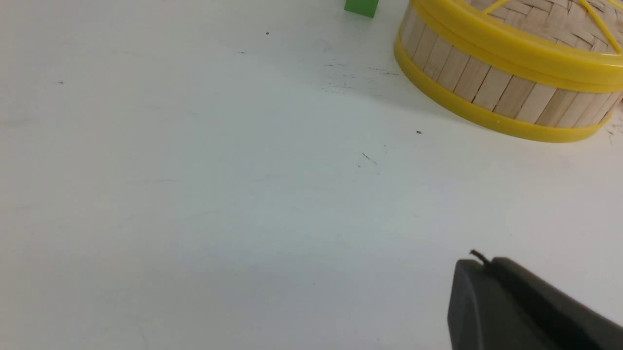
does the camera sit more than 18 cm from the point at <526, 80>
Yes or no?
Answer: Yes
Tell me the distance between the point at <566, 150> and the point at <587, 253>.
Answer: roughly 11.8 cm
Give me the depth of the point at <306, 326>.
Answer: Depth: 21.1 cm.
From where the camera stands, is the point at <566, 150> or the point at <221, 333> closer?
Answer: Looks like the point at <221, 333>.
